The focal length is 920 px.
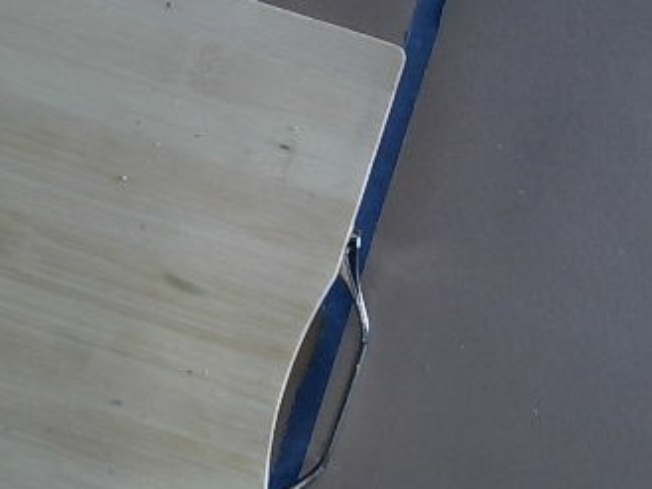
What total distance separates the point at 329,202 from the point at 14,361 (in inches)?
4.92

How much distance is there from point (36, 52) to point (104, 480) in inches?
6.04

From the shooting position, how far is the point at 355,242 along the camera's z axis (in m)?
0.33

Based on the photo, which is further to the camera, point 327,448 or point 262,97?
point 327,448

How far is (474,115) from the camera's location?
331 millimetres

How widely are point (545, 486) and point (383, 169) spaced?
132mm

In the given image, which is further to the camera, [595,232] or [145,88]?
[595,232]

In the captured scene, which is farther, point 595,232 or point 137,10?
point 595,232

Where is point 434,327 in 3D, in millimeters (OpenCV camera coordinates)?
(39, 30, 337)

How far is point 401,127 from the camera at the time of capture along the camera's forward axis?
0.33 metres

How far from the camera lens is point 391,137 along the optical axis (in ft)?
1.08

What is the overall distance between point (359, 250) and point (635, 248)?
99 millimetres

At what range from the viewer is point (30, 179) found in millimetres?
314

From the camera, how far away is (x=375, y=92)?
1.049ft

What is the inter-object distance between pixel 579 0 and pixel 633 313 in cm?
11.4

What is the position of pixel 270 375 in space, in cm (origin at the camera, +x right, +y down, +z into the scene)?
(-2.0, 4.7, 32.6)

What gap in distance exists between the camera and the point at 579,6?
12.96 inches

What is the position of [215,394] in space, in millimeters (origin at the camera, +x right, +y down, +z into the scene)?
(-40, 54, 325)

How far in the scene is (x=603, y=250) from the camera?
33.8 centimetres

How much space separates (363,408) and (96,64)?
156mm

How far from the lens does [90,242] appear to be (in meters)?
0.32
